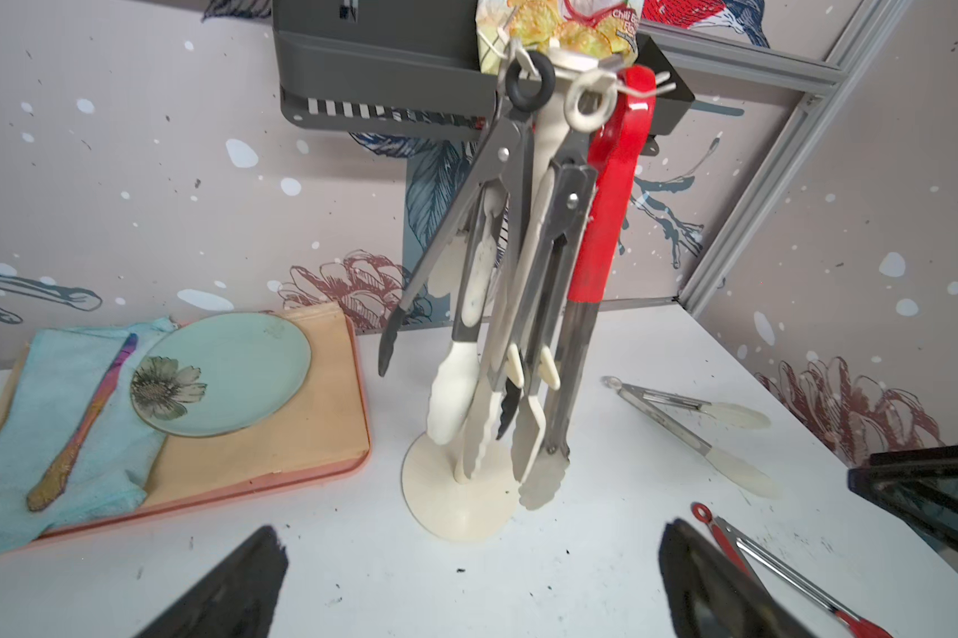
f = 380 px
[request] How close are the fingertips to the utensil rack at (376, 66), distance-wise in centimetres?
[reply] 30.3 centimetres
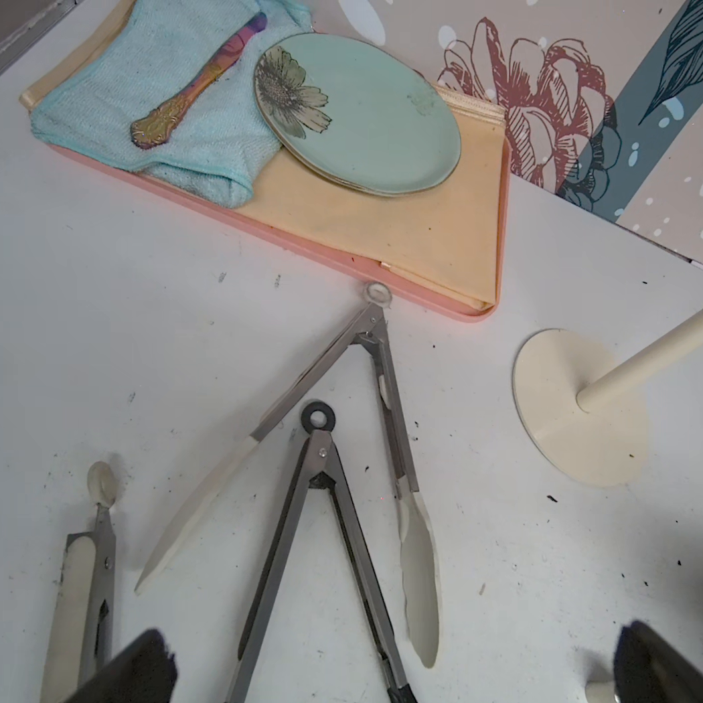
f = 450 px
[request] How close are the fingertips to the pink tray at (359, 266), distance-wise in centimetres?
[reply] 30.7 centimetres
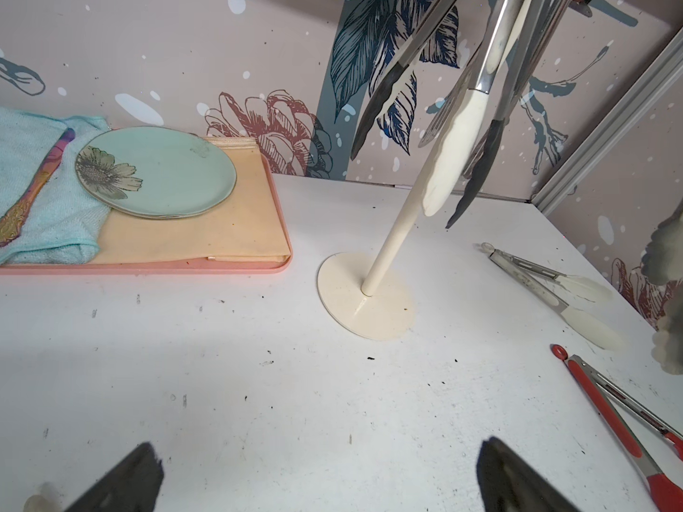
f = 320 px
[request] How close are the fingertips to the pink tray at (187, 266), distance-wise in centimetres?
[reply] 31.8 centimetres
